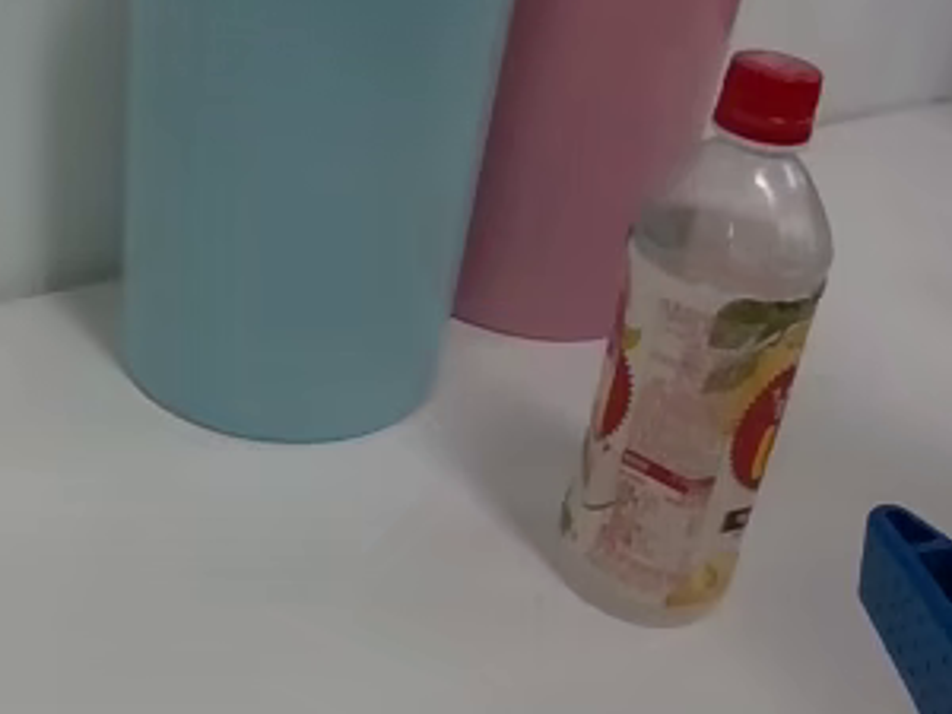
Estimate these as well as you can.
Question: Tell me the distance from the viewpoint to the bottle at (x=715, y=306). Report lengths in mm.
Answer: 378 mm

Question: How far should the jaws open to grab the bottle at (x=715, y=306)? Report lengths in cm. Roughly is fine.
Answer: 6 cm

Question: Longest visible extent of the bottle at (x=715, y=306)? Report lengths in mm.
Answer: 196 mm

